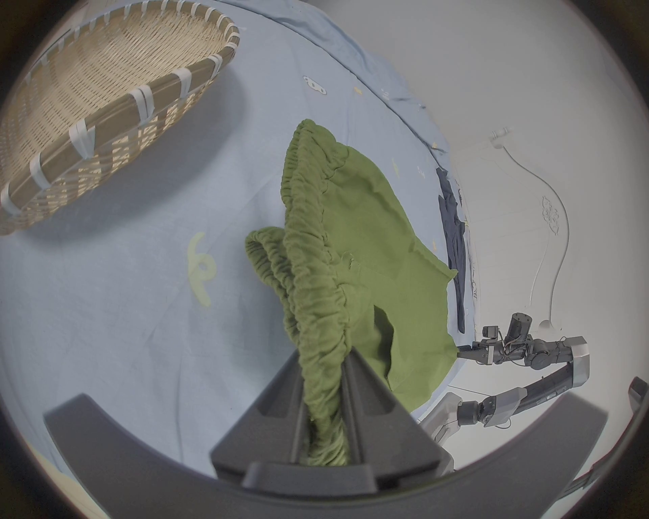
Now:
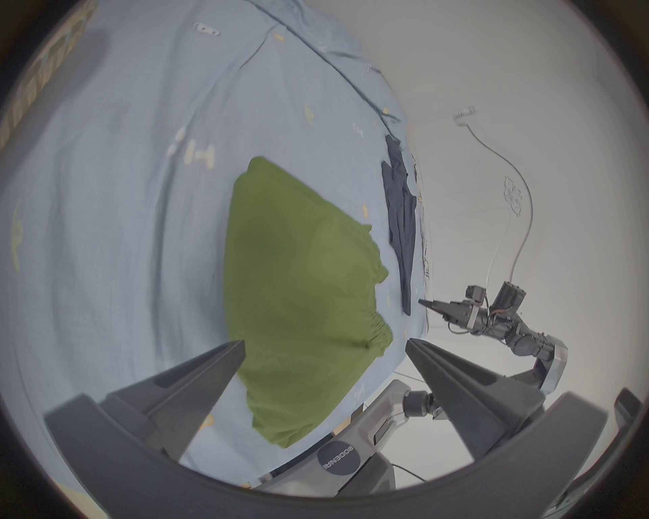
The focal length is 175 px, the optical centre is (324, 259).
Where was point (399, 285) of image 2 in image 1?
[455, 307]
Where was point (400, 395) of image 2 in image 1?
[454, 405]
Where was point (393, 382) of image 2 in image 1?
[448, 395]
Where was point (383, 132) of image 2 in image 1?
[434, 166]
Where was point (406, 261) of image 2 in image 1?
[460, 284]
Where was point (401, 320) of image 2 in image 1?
[458, 337]
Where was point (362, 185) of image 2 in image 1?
[430, 223]
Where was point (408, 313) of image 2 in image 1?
[462, 331]
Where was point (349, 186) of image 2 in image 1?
[424, 225]
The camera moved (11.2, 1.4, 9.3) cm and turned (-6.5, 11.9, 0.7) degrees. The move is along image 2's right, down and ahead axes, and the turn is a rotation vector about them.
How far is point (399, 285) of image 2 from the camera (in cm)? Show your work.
In image 1: (455, 307)
Lens distortion: too large to triangulate
Depth by eye ≈ 51.6 cm
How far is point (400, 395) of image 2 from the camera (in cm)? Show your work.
In image 1: (454, 405)
Lens distortion: too large to triangulate
Depth by eye ≈ 41.7 cm
